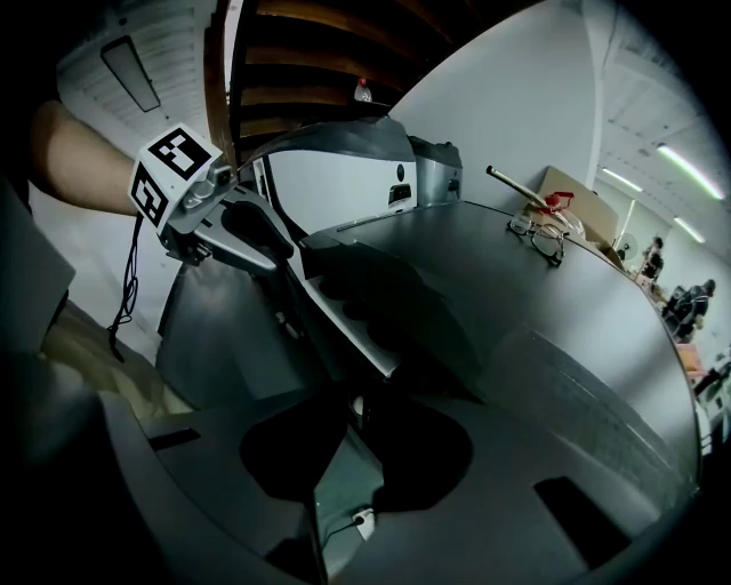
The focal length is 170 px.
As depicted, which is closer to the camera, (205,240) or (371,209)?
(205,240)

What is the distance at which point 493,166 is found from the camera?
2.809ft

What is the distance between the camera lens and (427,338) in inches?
4.19

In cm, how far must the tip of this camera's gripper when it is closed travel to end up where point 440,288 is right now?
9.6

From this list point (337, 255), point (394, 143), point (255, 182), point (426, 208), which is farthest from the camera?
point (255, 182)

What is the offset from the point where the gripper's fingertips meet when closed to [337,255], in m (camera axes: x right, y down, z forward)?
(-0.018, -0.095, 0.066)

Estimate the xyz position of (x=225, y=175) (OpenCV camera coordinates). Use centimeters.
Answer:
(-14.3, -12.7, 13.0)

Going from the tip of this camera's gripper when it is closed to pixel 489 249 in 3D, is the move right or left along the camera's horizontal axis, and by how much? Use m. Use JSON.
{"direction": "right", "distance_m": 0.162}

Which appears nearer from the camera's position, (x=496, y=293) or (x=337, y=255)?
(x=496, y=293)

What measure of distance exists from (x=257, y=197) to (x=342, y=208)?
255mm

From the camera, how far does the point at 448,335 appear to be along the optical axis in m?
0.11

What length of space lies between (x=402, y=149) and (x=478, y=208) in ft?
0.97

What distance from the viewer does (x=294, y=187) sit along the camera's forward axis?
0.40 metres

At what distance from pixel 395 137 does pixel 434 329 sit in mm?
570

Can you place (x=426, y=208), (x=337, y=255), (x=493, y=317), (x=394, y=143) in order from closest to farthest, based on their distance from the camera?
(x=493, y=317) → (x=337, y=255) → (x=426, y=208) → (x=394, y=143)

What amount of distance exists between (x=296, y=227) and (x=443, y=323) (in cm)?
49.5

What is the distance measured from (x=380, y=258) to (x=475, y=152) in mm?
1472

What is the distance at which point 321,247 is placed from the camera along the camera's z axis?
0.624ft

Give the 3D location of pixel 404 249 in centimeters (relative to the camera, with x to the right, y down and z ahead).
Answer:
(4.6, -5.0, 17.8)

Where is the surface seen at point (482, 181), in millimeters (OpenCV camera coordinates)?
(885, -844, 967)

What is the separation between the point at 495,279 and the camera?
5.47 inches

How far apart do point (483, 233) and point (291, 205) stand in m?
0.47

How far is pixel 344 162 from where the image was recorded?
1.124 ft

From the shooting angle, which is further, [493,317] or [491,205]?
[491,205]

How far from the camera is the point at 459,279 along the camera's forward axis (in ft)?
0.46

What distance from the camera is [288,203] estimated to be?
1.435ft
